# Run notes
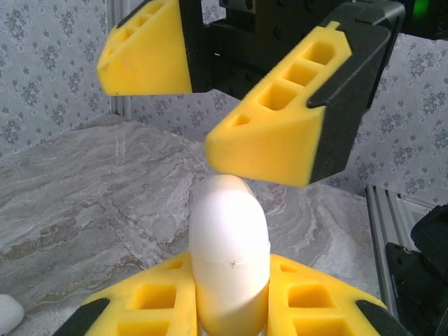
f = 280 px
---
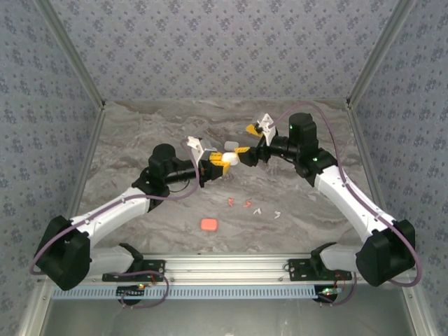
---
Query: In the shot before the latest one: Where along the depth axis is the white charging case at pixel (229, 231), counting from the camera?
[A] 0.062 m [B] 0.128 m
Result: [A] 0.062 m
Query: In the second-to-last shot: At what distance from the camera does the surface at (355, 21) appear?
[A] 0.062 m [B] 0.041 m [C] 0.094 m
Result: [C] 0.094 m
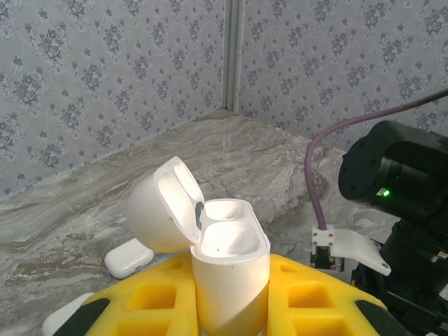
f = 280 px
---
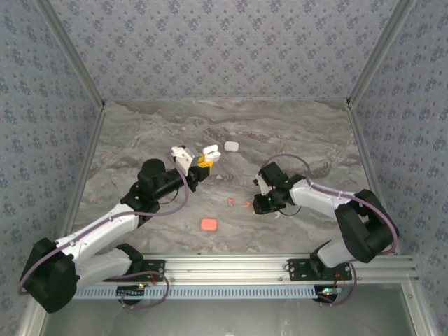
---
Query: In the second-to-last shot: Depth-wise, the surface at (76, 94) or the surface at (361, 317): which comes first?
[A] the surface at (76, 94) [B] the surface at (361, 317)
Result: [B] the surface at (361, 317)
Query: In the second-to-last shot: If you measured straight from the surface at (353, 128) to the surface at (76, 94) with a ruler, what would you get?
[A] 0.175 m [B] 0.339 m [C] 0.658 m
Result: [C] 0.658 m
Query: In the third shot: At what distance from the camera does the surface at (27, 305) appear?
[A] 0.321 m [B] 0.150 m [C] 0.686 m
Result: [A] 0.321 m
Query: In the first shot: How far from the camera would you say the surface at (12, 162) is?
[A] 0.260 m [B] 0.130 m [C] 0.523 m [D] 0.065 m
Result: [C] 0.523 m
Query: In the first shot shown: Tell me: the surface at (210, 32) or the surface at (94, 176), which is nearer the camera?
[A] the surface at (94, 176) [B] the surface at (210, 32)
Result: [B] the surface at (210, 32)
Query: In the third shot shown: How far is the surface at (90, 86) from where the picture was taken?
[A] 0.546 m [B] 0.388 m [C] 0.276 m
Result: [A] 0.546 m
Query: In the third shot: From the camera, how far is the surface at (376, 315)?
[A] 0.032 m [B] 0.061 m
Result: [B] 0.061 m
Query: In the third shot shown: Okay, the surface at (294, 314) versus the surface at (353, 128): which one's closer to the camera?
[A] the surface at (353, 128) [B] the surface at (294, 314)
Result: [B] the surface at (294, 314)
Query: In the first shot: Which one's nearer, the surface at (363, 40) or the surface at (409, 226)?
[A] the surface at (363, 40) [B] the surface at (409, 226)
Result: [A] the surface at (363, 40)
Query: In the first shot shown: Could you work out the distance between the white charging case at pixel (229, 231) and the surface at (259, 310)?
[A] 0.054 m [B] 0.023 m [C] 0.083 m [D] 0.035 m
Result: [B] 0.023 m
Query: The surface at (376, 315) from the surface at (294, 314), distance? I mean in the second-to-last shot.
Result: 0.018 m
